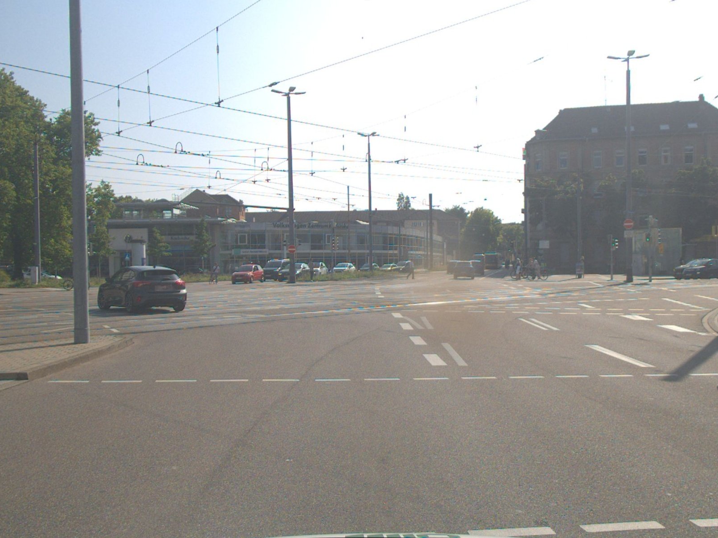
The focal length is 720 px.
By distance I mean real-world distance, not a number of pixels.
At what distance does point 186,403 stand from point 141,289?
1488 cm

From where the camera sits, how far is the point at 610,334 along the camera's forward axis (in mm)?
16293

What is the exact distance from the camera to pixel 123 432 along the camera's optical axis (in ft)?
22.0

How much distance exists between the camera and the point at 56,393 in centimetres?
860

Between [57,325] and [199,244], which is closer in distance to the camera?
[57,325]

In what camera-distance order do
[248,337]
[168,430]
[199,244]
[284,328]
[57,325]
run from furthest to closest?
[199,244]
[57,325]
[284,328]
[248,337]
[168,430]

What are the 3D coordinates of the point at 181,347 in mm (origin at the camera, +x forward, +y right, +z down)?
(13418, -3279, 1380)

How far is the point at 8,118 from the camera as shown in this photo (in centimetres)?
6700

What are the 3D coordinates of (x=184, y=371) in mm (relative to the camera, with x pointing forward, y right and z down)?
(10383, -2500, 1403)

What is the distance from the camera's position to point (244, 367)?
10.9 m

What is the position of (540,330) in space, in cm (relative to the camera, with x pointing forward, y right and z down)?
(1700, 425, 137)

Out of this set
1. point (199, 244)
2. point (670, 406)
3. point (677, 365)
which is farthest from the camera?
point (199, 244)

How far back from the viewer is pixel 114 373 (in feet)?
33.4

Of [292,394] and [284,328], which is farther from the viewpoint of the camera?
[284,328]

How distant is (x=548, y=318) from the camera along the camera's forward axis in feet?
65.8

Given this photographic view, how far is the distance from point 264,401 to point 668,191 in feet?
251

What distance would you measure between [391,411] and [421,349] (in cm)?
584

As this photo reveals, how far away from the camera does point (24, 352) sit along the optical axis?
1154cm

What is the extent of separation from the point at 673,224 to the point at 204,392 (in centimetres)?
7907

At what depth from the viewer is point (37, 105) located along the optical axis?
77708 millimetres

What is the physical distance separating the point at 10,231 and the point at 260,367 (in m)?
69.8

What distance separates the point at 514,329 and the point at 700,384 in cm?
744
